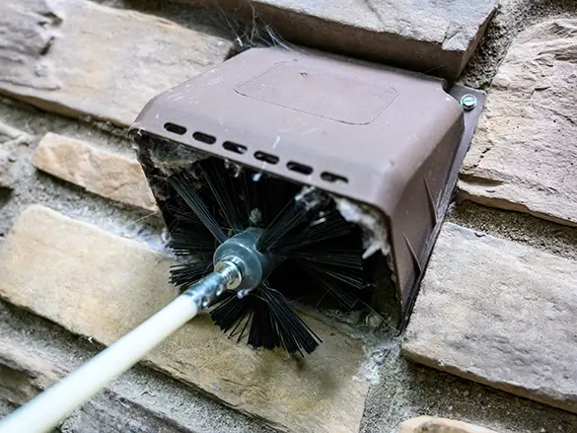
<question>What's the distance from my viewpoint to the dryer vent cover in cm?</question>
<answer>43.7 centimeters</answer>
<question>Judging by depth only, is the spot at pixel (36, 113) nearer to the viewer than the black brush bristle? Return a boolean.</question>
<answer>false</answer>
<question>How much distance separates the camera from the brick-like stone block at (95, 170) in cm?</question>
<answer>56.3 centimeters</answer>
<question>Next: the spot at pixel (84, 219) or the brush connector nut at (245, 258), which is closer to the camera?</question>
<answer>the brush connector nut at (245, 258)</answer>
